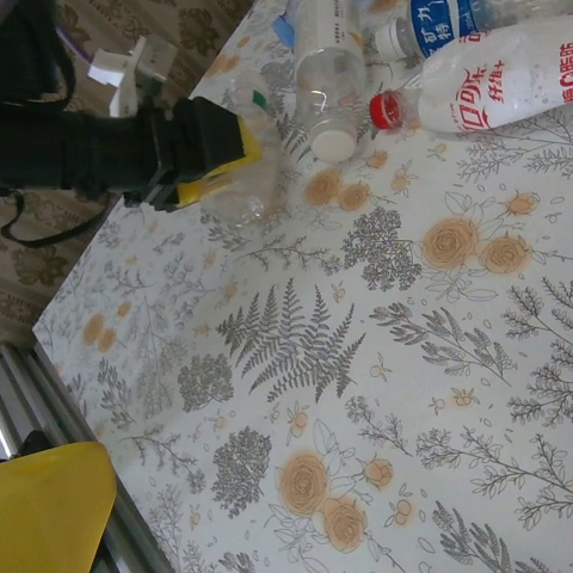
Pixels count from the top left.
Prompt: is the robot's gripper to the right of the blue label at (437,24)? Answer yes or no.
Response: no

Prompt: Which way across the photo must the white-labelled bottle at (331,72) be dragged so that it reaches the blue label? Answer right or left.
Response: right

